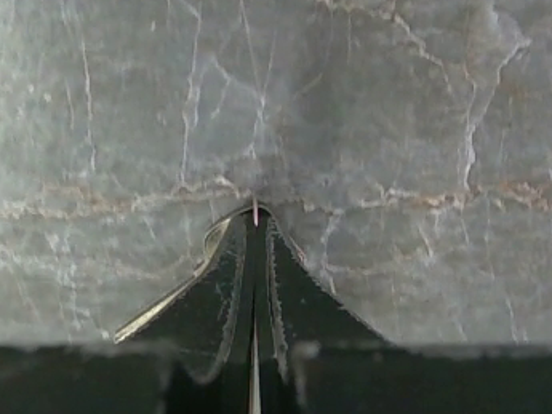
The estimated depth of the spot at pixel x=55, y=42 from the camera is 5in.
Measured in 3D, the distance from the spot at pixel x=276, y=320 to the spot at pixel x=64, y=310 is 3in.
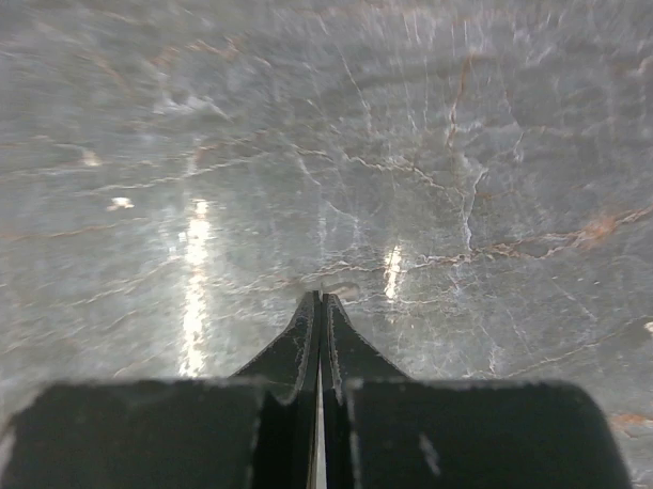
The estimated depth of the spot at pixel x=236, y=211 from the camera is 8in.
Measured in 3D, the distance from the spot at pixel x=504, y=423 to the spot at pixel x=378, y=273 is 7in.
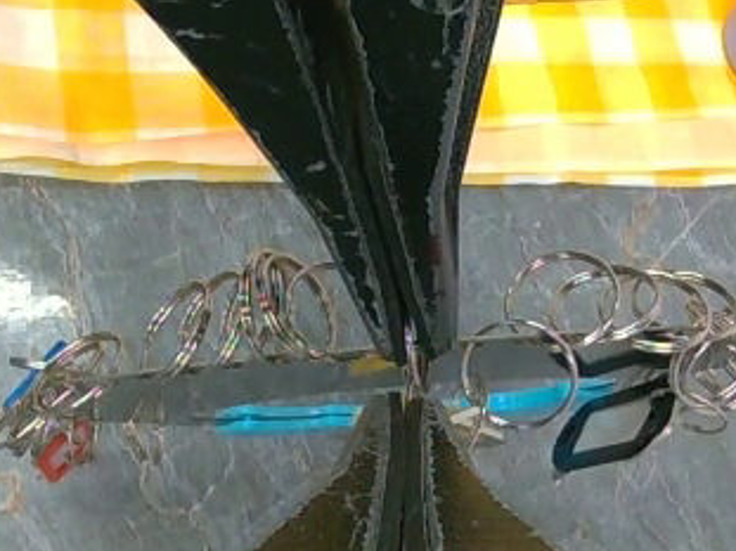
The estimated depth of the spot at pixel x=519, y=29 from the camera is 17in.
Measured in 3D, the distance from the spot at pixel x=155, y=117 to the spot at pixel x=214, y=441 is 5in.
